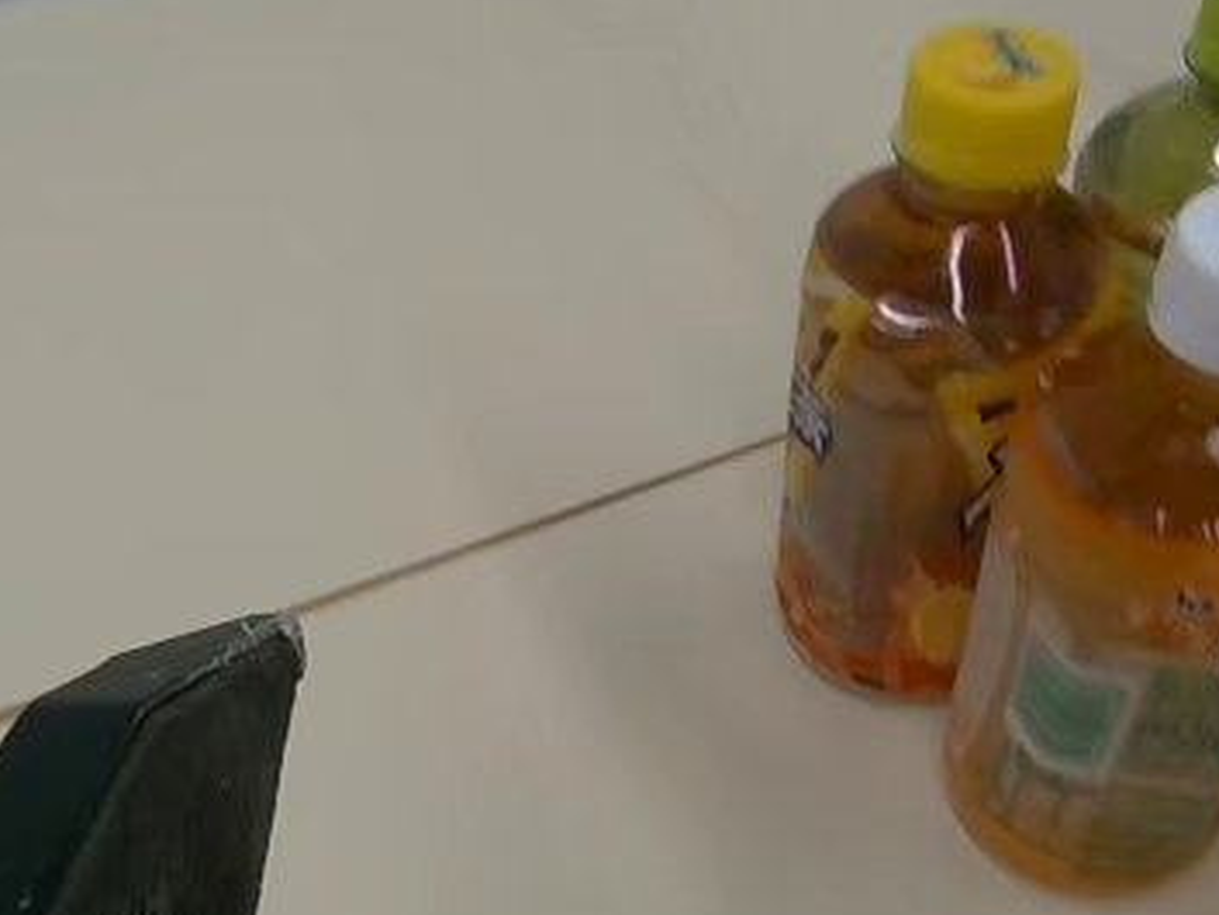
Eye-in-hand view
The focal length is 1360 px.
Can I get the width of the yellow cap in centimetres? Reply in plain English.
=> Close to 2.7 cm.
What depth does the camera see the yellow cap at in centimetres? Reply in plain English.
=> Around 22.1 cm.
